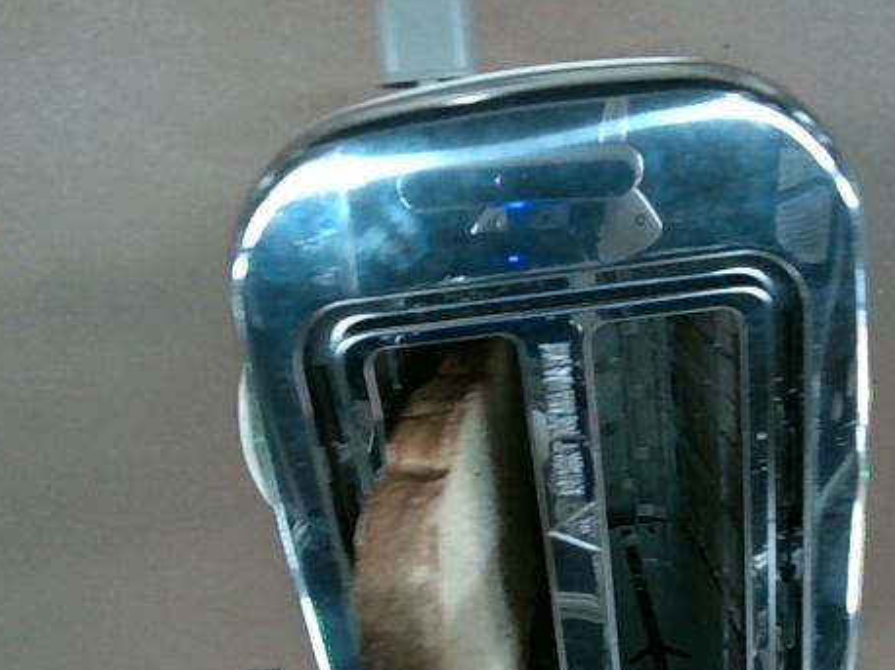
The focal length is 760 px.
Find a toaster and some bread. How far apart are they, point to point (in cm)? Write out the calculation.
Toaster: pixel (645, 221), depth ≈ 16.5 cm
Bread: pixel (450, 547), depth ≈ 16.5 cm
Offset across the image ≈ 8.3 cm
Depth offset = 16.5 - 16.5 = 0.0 cm
Total distance = √(offset across the image² + depth offset²) = √(8.3² + 0.0²) = 8.3 cm
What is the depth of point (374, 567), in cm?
15.8
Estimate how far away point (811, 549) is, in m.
0.195
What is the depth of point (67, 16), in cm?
31.3
